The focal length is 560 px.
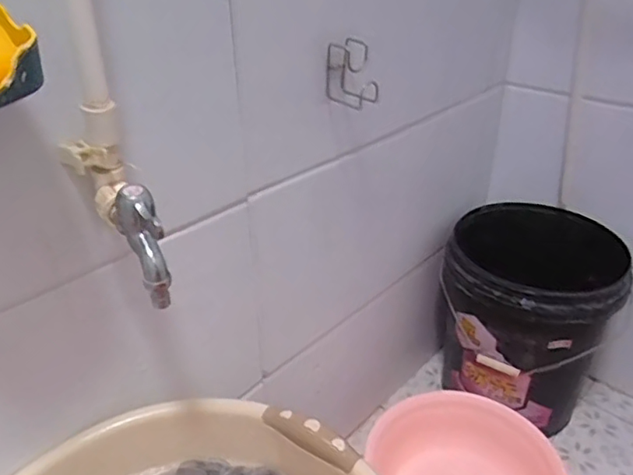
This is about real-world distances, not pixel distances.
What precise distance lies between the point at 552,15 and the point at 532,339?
63.1 centimetres

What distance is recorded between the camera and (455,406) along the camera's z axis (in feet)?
3.468

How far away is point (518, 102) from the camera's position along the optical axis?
1.127 meters

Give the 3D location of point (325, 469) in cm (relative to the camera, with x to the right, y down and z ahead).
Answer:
(0.9, 23.7, 57.5)

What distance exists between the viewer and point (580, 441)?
1110 mm

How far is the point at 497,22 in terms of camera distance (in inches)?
45.11

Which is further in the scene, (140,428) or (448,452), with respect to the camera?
(448,452)

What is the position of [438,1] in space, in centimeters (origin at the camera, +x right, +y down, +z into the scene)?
(24.1, -46.6, 110.9)

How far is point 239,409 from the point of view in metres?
0.618

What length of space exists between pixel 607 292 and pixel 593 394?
39.5cm

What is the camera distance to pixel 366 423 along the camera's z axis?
1.164m

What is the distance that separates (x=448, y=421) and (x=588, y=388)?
390 millimetres

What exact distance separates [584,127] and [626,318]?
0.399 m

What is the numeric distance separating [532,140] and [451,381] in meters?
0.522

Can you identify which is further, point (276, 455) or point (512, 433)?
point (512, 433)

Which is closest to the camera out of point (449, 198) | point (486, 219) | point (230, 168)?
point (230, 168)

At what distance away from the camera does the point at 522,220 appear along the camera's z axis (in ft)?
3.691

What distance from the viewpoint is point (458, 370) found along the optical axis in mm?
1113

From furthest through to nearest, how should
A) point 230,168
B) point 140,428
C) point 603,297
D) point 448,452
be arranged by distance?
point 448,452, point 603,297, point 230,168, point 140,428

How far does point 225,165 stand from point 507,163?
0.704 metres

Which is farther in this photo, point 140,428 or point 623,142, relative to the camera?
point 623,142

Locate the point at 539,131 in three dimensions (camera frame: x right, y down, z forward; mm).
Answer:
(452, -214, 1139)

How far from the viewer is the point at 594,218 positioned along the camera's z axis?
1113 millimetres
